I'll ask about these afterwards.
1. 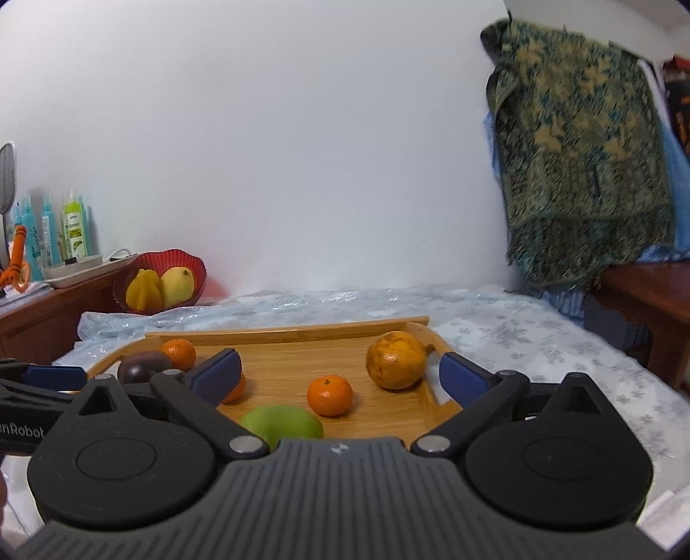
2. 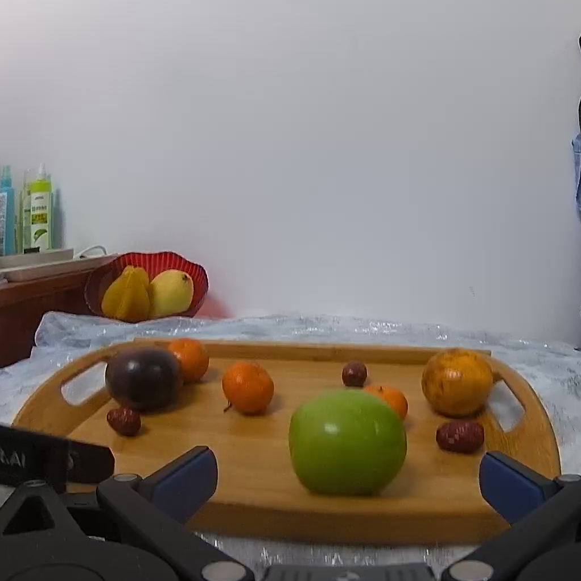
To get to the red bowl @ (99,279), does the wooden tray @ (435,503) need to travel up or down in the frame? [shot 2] up
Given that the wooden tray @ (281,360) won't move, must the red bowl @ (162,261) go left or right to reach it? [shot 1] right
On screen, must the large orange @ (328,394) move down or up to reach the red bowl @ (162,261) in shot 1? up
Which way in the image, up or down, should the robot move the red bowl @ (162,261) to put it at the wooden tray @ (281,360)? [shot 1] down
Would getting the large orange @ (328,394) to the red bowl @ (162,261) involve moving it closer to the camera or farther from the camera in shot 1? farther
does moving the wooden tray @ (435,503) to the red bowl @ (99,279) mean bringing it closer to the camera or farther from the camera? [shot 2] farther
